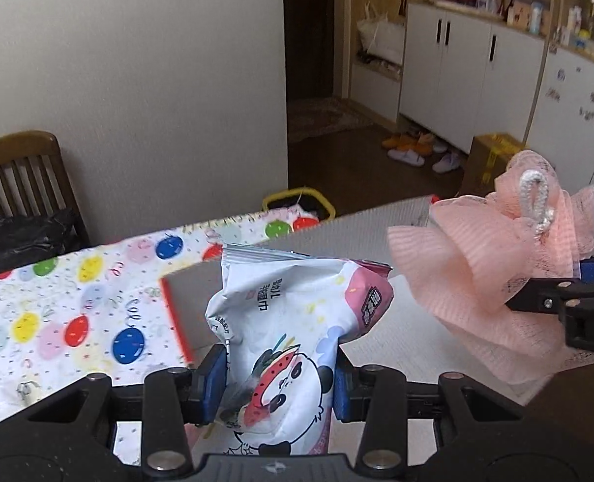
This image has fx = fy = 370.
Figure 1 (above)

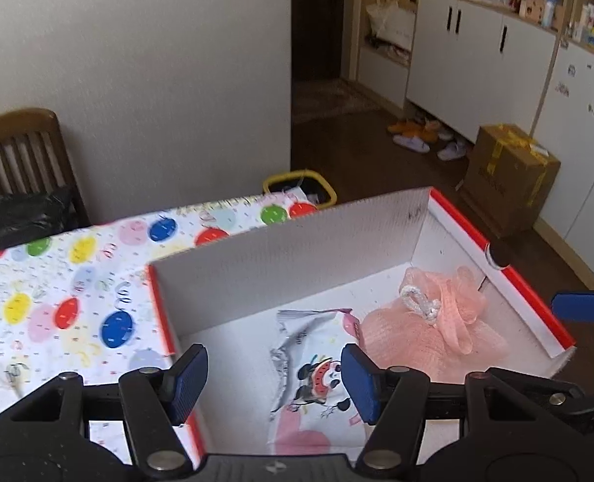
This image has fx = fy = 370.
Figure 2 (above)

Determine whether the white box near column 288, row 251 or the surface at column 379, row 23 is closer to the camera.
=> the white box near column 288, row 251
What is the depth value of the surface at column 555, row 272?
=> 136 centimeters
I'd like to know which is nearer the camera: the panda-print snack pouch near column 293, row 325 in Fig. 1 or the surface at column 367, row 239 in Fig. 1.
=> the panda-print snack pouch near column 293, row 325 in Fig. 1
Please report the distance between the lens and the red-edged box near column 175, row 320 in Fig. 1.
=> 24 centimeters
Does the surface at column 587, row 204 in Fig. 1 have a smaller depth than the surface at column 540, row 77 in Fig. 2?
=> yes
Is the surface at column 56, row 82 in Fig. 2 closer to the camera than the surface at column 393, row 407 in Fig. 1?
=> no
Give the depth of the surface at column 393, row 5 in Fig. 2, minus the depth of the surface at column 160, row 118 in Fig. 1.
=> 116 centimeters
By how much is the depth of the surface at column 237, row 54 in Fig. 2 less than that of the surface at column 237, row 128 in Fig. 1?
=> 15 centimeters
